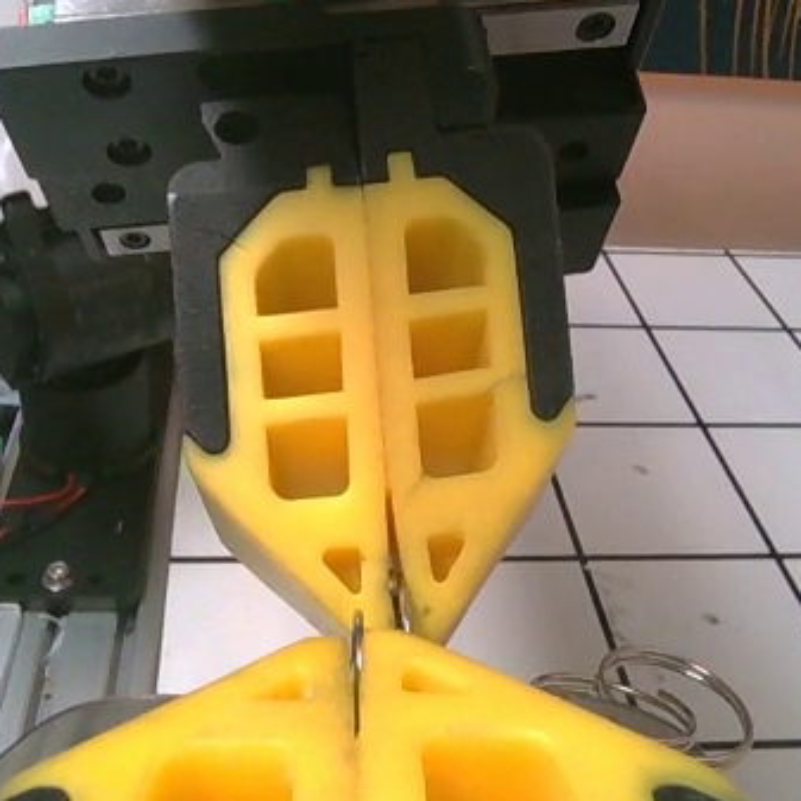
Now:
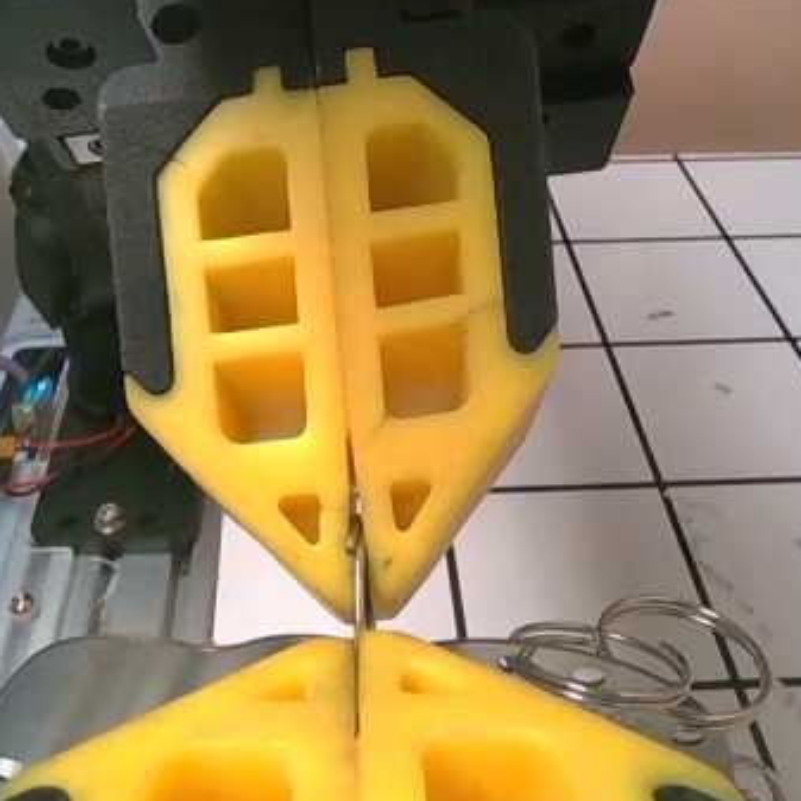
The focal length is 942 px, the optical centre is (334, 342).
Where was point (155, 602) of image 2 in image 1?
[100, 660]
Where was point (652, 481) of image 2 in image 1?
[574, 554]
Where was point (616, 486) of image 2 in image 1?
[543, 558]
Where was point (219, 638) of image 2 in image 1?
[166, 689]
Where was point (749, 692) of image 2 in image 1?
hidden
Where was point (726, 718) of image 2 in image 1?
hidden
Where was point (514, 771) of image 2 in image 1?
on the gripper
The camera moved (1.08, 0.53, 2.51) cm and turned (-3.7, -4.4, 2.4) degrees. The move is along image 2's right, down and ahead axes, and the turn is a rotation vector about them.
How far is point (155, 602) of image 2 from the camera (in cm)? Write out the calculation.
Match in image 1: (100, 660)
Lens distortion: small
With the camera's turn undone = (100, 660) rotated by (3.7, 4.4, -2.4) degrees = (191, 597)
Shift in x = 191 - 155 = 36 px
Pixels from centre = 191 - 334 = -143 px
Depth = (focal length * move right - pixels from centre * move ahead) / shift = (942 * 1.08 - (-143) * 2.51) / 36 = (1017.36 - (-358.93)) / 36 = 1376.29 / 36 = 38.2 cm
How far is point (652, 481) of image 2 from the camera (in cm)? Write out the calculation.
Match in image 1: (574, 554)
Lens distortion: small
With the camera's turn undone = (574, 554) rotated by (3.7, 4.4, -2.4) degrees = (657, 483)
Shift in x = 657 - 652 = 5 px, too small to triangulate
Depth by eye ≈ 42.7 cm
